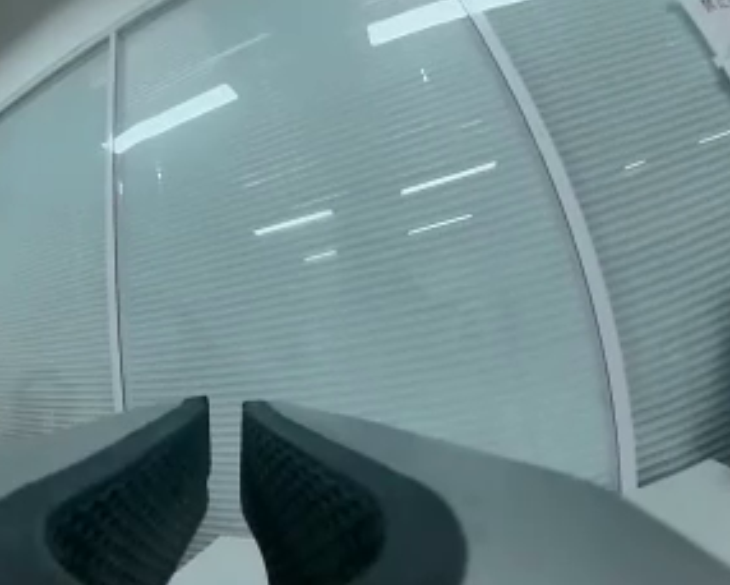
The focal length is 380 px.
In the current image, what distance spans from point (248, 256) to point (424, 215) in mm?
430

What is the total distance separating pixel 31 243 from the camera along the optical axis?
1058mm

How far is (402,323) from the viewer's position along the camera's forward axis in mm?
869

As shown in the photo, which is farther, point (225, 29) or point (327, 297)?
point (225, 29)

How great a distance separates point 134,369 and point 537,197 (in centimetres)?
108.4

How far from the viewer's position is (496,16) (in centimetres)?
89.0

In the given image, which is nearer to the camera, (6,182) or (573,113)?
(573,113)

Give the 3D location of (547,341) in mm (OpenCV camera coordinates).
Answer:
(370, 104, 824)

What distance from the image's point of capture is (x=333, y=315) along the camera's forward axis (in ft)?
2.92

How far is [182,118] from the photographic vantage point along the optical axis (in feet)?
3.29

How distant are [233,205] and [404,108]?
502 millimetres

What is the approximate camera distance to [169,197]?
983 mm

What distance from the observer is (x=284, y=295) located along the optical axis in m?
0.91

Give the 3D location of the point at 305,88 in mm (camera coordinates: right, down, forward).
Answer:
(-136, -548, 950)

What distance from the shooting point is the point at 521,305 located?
2.746 feet

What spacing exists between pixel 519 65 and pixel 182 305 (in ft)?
3.44

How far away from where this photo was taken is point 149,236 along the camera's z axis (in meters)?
0.98

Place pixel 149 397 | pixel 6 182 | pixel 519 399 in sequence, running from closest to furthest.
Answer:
pixel 519 399 < pixel 149 397 < pixel 6 182

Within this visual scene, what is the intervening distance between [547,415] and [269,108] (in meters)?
0.98

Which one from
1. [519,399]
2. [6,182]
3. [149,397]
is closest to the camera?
[519,399]

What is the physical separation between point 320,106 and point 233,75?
319 mm

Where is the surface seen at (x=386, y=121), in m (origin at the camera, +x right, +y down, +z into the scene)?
(0.070, -0.409, 0.910)
